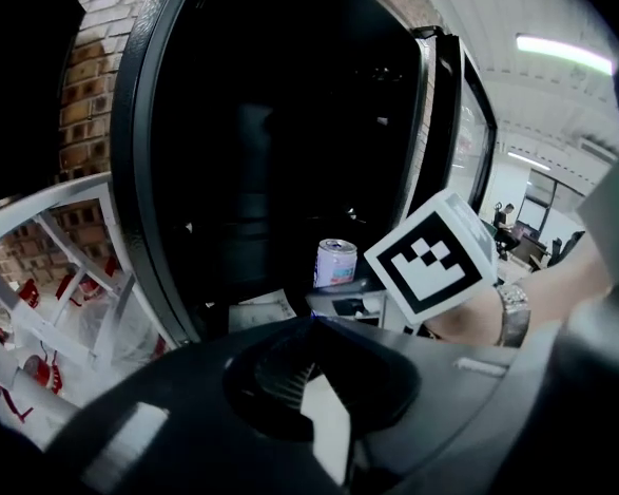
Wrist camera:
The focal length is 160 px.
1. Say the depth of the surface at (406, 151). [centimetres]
About 21.1cm.
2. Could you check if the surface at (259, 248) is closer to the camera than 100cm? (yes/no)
Yes.
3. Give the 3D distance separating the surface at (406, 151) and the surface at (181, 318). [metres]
About 0.395m.
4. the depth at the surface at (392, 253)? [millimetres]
About 98mm.
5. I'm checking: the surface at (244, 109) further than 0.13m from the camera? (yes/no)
Yes.
